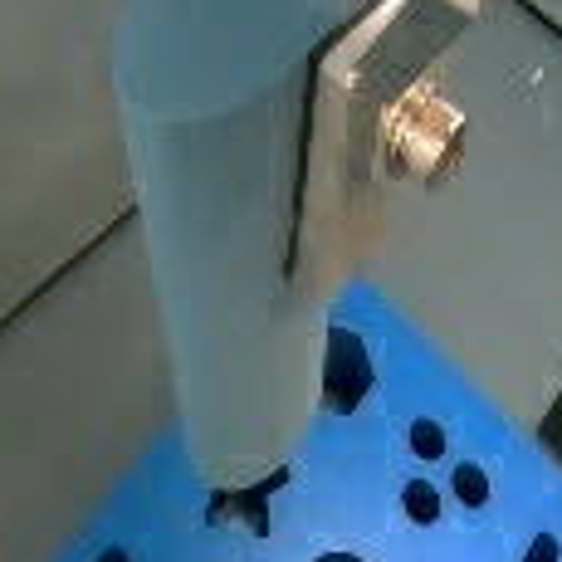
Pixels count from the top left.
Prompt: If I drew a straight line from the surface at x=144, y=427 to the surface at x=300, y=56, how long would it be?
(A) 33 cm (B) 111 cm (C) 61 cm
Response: A

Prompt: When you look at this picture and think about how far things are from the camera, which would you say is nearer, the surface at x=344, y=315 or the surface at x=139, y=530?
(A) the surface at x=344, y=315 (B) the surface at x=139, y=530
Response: B

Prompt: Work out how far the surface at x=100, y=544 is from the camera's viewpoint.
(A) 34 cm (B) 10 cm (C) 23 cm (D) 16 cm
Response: A

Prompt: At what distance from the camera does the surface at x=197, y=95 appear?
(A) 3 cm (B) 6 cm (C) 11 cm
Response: C

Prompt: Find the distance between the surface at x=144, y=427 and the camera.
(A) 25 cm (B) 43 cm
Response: B

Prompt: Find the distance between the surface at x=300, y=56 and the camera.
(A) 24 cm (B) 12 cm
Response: B

